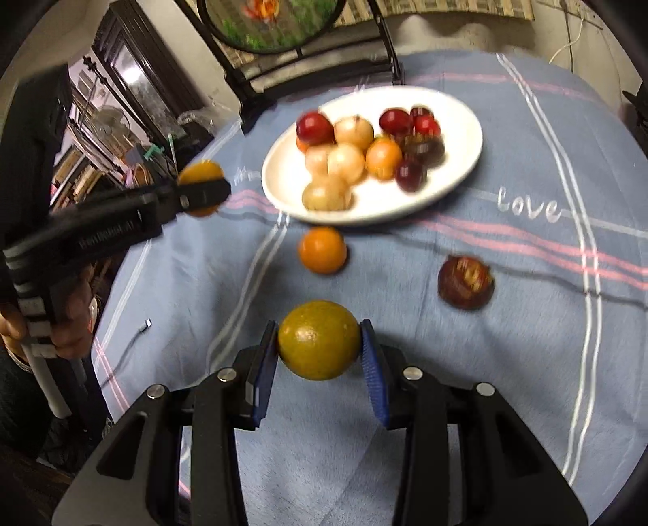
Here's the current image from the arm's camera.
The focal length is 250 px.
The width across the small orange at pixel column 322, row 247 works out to 0.039 metres.
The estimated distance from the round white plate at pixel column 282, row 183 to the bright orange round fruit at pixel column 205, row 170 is 0.141 metres.
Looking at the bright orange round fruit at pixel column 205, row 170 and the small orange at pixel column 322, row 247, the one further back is the small orange.
